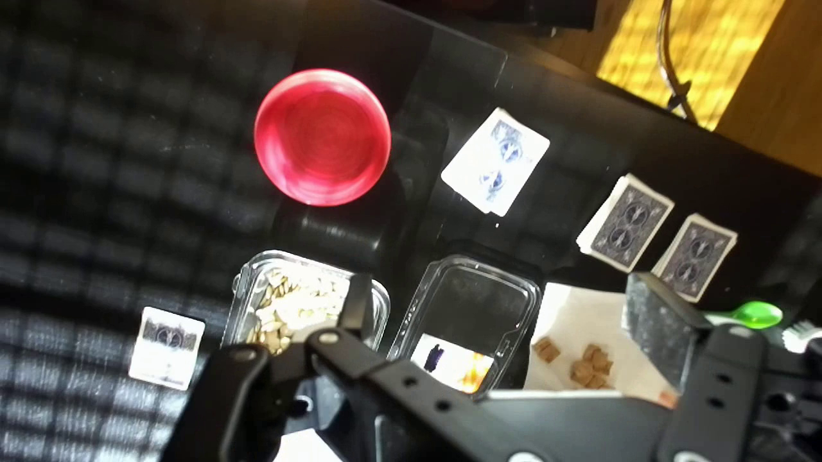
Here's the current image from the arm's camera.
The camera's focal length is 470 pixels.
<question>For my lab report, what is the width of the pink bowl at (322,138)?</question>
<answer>125 mm</answer>
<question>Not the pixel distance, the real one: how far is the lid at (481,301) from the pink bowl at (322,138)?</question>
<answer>246 mm</answer>
